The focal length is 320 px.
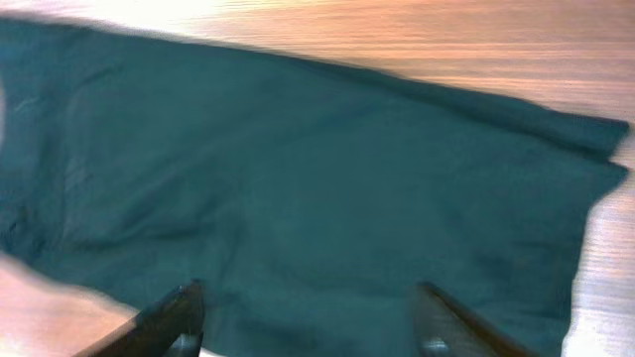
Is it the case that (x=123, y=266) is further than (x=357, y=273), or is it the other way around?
(x=123, y=266)

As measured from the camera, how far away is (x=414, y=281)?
0.857 feet

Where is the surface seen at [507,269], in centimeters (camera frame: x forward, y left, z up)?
(24.9, -15.0, -7.2)

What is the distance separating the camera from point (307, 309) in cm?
27.8

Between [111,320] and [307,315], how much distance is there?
0.193m

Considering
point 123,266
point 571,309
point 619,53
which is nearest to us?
point 619,53

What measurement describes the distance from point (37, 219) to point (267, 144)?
0.246 metres

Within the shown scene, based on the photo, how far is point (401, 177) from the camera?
25.3 centimetres

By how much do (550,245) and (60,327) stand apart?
451 millimetres

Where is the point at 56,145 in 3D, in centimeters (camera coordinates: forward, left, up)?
(30.0, 24.3, 3.0)

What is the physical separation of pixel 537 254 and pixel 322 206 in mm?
169

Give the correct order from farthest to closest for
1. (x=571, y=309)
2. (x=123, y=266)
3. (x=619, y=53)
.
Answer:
(x=123, y=266) → (x=571, y=309) → (x=619, y=53)

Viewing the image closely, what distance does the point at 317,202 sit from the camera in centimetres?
26.6

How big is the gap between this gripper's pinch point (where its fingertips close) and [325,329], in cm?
20.7

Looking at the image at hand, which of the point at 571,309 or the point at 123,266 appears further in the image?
the point at 123,266

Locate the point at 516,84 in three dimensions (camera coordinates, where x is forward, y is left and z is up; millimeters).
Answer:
(237, -150, 69)

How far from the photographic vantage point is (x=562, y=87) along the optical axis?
0.762 ft

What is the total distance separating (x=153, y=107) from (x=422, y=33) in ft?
0.757

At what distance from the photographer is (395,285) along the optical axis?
0.867 feet

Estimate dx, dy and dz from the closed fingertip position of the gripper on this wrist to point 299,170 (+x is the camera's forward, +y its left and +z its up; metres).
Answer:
(0.170, 0.012, 0.041)

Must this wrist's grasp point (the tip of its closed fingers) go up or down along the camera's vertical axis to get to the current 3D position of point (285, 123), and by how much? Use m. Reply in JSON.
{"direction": "up", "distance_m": 0.079}

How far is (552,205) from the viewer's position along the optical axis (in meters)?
0.241

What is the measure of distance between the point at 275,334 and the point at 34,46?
1.122ft

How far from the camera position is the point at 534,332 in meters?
0.251

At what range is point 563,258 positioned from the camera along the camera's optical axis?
0.243m

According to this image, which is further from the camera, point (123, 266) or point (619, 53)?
point (123, 266)

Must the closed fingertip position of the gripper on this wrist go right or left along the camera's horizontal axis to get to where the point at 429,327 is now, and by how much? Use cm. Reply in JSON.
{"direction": "right", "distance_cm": 2.8}
